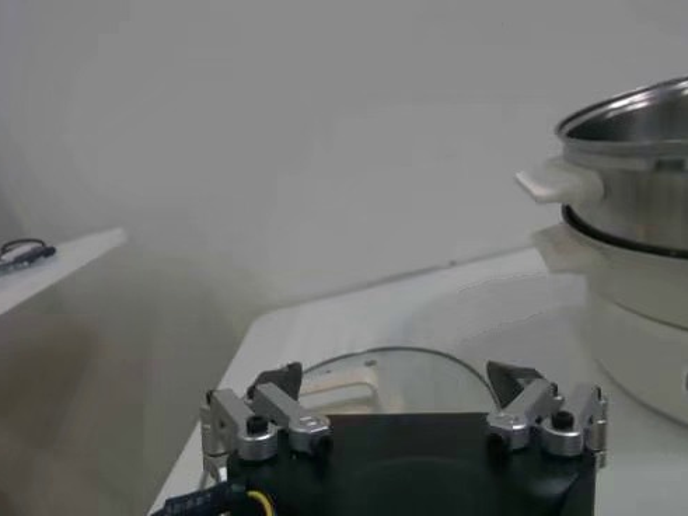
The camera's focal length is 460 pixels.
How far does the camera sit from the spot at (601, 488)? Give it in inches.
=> About 12.1 in.
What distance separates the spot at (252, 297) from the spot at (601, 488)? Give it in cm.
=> About 58.7 cm.
